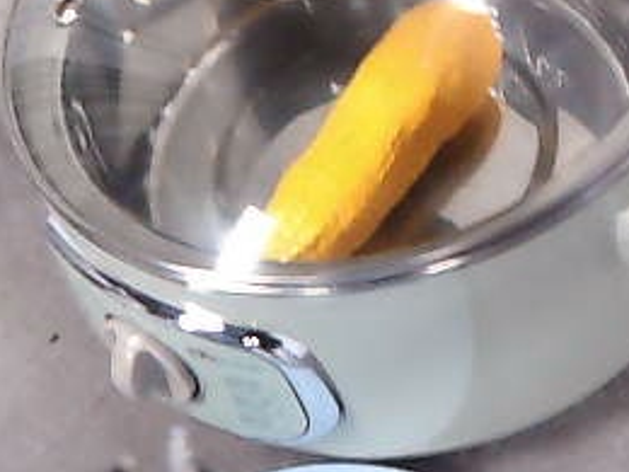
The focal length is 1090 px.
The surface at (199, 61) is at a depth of 471 mm.
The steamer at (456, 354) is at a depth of 337 mm.
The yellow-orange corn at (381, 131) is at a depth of 396 mm.
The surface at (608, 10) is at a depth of 426 mm.
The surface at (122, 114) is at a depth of 434 mm.
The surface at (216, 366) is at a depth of 345 mm.
